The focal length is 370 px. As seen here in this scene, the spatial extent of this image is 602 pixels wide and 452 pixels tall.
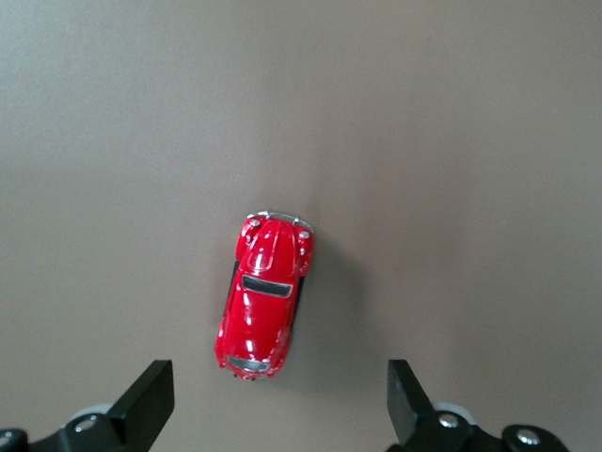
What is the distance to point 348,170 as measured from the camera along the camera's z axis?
0.799ft

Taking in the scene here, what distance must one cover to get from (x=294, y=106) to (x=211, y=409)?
0.214 metres

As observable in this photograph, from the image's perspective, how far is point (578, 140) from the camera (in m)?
0.251

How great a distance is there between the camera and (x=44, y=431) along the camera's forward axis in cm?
24.7

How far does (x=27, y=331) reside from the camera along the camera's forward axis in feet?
0.787

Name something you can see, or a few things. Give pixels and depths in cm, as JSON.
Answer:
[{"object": "toy", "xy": [265, 295], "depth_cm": 21.8}]

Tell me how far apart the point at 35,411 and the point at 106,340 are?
69mm

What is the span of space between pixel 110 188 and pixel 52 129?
0.050 metres

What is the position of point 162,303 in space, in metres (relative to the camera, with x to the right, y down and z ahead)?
(-0.095, 0.049, 0.244)

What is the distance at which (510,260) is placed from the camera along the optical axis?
0.257 m

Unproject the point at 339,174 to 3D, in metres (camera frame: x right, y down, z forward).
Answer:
(0.023, -0.037, 0.243)

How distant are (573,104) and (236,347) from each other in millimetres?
276

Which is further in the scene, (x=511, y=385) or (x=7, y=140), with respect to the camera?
(x=511, y=385)

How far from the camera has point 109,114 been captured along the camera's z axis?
229 mm

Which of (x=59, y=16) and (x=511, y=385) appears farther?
(x=511, y=385)

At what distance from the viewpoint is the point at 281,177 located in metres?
0.241

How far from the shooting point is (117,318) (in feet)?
0.797
